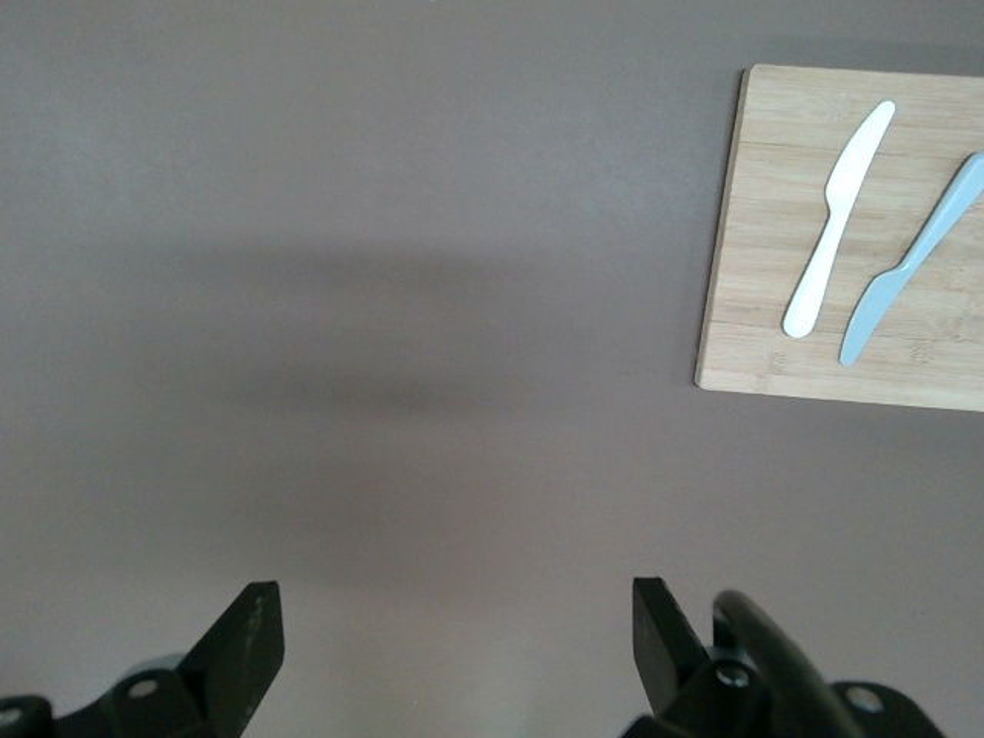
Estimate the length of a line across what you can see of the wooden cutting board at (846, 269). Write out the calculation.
Actual size ~ 23.8 cm
Opposite edges: (839, 398), (859, 72)
Apparent size = sqrt((859 - 839)**2 + (398 - 72)**2) = 327 px
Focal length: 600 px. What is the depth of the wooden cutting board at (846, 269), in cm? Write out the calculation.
Distance = focal length * actual size / apparent size = 600 * 23.8 / 327 = 43.7 cm
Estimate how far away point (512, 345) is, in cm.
48.0
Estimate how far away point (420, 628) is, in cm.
55.1
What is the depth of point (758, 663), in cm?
10.8
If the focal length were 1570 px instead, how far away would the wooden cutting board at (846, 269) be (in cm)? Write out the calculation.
Distance = focal length * actual size / apparent size = 1570 * 23.8 / 327 = 114.3 cm
